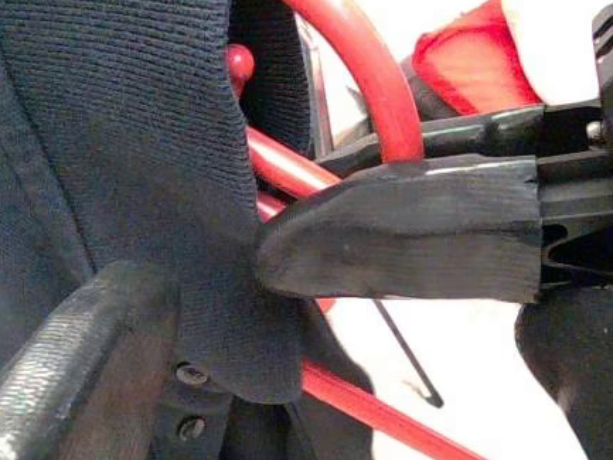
the spot at pixel (483, 217) depth (from camera)	0.090 m
measured depth of the spot at pixel (269, 246)	0.107 m
farther of the spot at pixel (34, 344) and the spot at pixel (489, 249)	the spot at pixel (489, 249)
viewer distance to the spot at pixel (211, 200)	0.118 m
the spot at pixel (557, 385) camera distance	0.090 m
